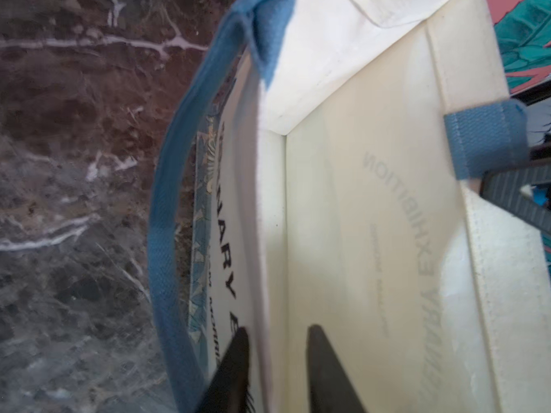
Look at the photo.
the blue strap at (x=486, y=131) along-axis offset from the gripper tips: 8.1 centimetres
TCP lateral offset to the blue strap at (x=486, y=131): 11.2 centimetres to the right
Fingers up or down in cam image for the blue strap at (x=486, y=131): up
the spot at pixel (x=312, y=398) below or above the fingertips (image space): below
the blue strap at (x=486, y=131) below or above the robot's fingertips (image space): above
